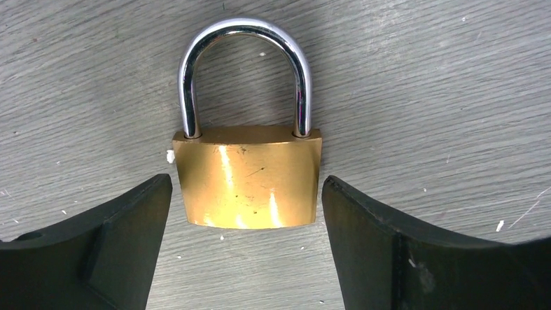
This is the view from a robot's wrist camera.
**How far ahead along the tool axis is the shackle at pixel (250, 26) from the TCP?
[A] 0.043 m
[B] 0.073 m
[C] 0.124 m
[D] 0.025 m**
D

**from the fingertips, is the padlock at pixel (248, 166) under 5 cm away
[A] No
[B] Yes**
B

